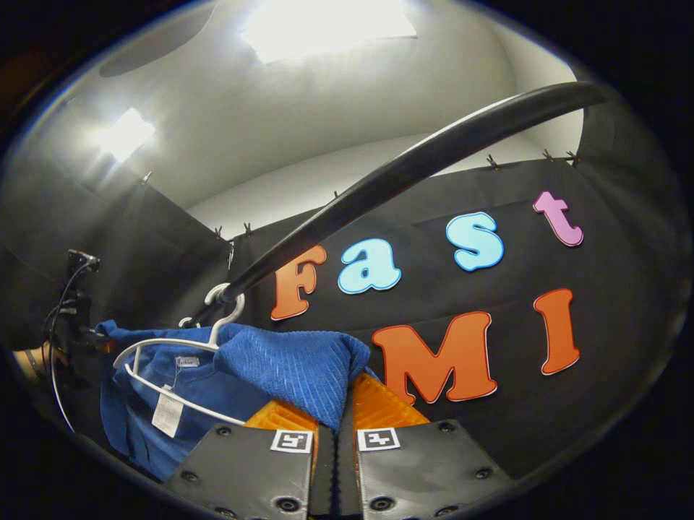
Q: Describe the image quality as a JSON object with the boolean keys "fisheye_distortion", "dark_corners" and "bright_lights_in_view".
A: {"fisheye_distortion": true, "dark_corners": true, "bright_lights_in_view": true}
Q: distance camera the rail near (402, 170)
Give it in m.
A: 0.100 meters, roughly.
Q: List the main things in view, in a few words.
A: Blue garment, white hanger, black rail, colourful letters, black curtain, gripper, ceiling lights
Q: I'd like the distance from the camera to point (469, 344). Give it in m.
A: 0.565 meters.
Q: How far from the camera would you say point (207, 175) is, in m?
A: That's 2.191 meters.
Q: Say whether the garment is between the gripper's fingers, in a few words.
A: Yes, part of it is.
